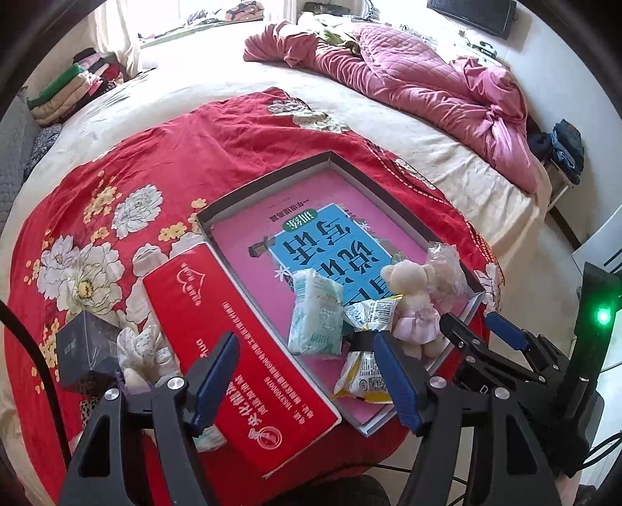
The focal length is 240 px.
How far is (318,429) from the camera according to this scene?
0.130m

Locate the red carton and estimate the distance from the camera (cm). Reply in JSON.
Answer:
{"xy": [267, 377], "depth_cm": 14.4}

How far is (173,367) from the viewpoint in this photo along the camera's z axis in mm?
189

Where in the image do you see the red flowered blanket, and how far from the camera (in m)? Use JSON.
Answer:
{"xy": [116, 183], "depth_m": 0.331}

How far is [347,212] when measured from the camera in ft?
1.027

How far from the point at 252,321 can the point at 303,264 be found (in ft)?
0.404

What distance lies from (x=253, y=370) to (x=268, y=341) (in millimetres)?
23

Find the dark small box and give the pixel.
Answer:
(88, 342)

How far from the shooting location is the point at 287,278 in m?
0.263

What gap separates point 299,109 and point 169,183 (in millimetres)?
346

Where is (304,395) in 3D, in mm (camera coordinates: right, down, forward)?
(-3, 81, 142)

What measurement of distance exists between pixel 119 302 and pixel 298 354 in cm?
24.0

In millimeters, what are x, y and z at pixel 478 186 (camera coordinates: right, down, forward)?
(362, -183, 391)

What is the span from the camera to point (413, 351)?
0.211 metres

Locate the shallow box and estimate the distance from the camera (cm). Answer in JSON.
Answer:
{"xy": [268, 183], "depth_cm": 30.8}

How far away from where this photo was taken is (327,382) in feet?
0.708

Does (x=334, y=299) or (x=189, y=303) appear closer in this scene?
(x=189, y=303)

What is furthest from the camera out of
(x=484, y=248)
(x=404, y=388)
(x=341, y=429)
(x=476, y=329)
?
(x=484, y=248)

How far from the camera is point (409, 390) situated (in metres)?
0.075

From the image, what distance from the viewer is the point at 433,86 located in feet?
1.576

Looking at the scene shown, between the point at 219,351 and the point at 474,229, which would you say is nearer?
the point at 219,351
